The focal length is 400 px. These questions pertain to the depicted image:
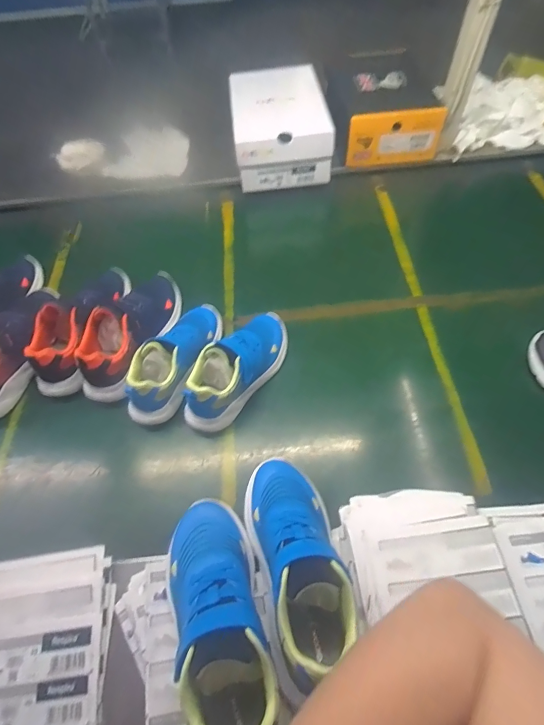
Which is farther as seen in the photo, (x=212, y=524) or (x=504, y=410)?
(x=504, y=410)

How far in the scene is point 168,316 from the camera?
69.9 cm

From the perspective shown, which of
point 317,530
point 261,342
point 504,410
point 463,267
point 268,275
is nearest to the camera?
point 317,530

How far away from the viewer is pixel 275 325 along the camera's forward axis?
2.218 ft

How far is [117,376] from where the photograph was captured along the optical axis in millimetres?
618

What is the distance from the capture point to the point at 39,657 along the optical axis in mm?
434

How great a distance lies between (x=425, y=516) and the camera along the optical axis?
48.1 centimetres

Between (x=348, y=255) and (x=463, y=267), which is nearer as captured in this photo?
(x=463, y=267)

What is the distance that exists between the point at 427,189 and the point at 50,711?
3.549 feet

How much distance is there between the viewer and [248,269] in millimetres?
1004

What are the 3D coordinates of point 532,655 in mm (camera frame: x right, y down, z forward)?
(149, 168, 231)

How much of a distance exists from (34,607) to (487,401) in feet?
2.591

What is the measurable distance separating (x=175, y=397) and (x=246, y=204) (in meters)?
0.530

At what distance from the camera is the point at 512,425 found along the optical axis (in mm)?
742

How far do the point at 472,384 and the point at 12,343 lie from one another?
2.736 feet

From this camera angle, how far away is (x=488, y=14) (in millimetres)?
719

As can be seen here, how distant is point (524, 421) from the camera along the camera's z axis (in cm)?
72.6

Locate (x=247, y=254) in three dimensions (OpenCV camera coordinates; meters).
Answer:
(-0.060, -0.264, 0.988)

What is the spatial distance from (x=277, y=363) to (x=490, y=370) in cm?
43.7

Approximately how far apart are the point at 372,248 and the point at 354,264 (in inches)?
2.31

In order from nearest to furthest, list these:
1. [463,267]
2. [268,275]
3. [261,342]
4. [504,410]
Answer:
[261,342] < [504,410] < [463,267] < [268,275]

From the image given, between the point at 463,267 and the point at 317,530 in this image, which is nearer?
the point at 317,530

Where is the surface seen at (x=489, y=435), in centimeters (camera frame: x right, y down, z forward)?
(41.6, 14.1, 77.3)
